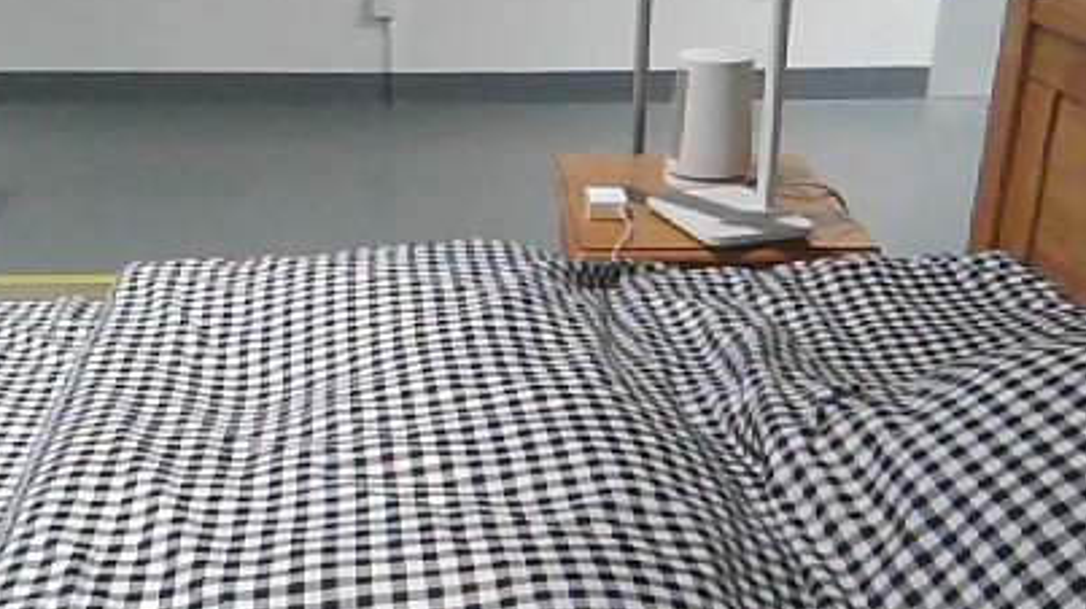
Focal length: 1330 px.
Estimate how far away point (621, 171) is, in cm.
201.2
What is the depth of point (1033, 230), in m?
1.516
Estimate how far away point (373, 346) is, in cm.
119.6
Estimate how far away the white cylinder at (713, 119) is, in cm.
184.3
